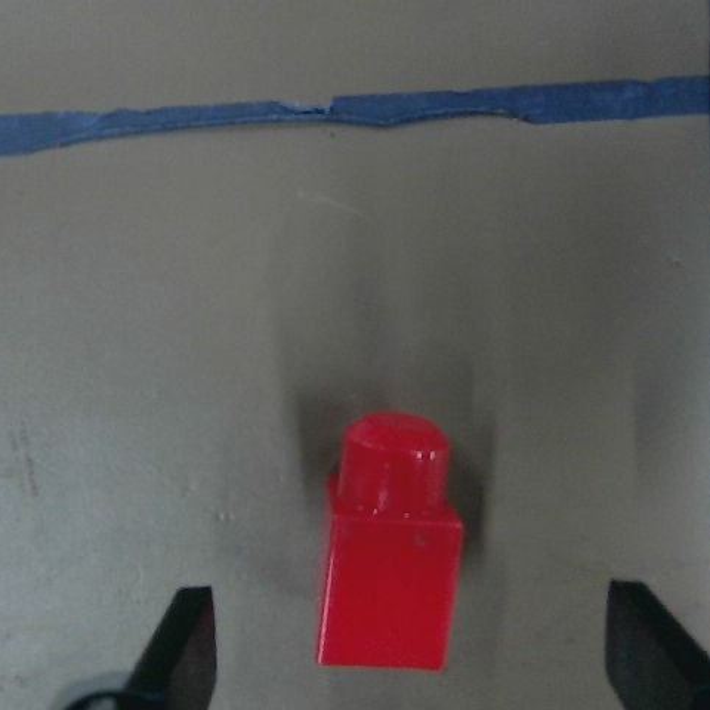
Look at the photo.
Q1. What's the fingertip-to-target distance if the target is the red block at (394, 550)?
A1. 0.013 meters.

